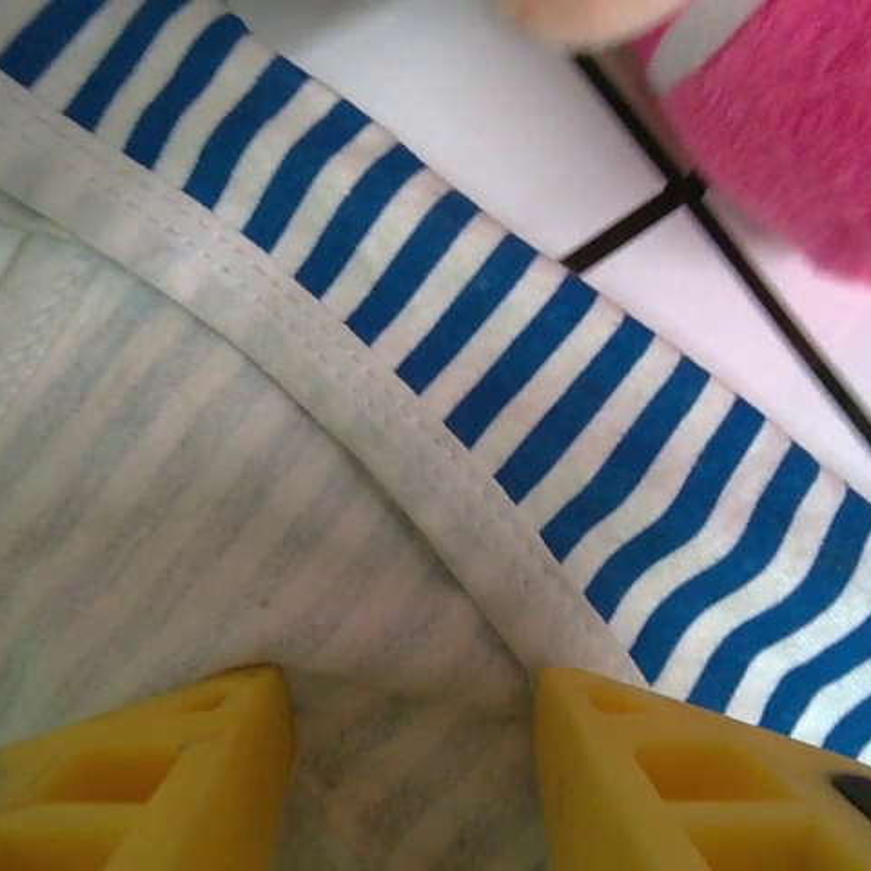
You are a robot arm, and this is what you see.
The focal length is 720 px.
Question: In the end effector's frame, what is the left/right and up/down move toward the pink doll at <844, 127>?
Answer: 0.046 meters right, then 0.068 meters up

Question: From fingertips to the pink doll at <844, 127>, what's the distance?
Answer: ~0.084 meters

